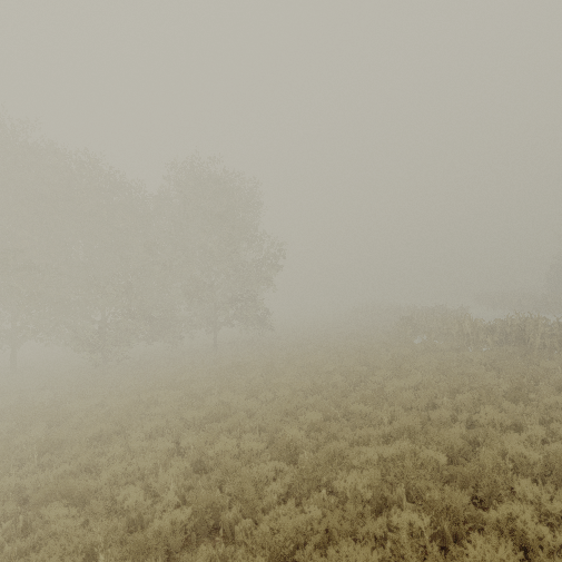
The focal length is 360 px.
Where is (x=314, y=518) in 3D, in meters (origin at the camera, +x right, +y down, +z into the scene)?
(0.55, 3.79, 5.62)

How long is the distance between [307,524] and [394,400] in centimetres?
554

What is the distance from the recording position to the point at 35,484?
26.5 ft

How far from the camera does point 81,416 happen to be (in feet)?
41.4

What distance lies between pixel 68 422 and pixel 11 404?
428cm

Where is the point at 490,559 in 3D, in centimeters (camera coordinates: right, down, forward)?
(227, 302, 366)

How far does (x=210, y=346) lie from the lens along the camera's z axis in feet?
94.3

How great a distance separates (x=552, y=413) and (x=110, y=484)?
10240 millimetres

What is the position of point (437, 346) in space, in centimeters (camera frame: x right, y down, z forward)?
(830, 347, 1807)

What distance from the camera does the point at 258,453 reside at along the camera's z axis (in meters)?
8.43

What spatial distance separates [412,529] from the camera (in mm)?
4895

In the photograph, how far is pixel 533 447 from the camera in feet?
21.4

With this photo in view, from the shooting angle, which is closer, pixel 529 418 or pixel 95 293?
pixel 529 418

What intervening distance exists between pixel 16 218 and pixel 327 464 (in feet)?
83.1

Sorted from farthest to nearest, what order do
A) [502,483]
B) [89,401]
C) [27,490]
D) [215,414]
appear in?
[89,401], [215,414], [27,490], [502,483]

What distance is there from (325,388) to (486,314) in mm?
32441

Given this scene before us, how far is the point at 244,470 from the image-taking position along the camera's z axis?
6.82 metres

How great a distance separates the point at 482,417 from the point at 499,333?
485 inches

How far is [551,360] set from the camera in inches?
496

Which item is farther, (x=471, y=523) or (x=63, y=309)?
(x=63, y=309)

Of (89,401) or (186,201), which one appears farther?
(186,201)

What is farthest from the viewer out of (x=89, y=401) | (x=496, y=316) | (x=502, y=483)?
(x=496, y=316)

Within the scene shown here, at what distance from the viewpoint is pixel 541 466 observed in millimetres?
5775
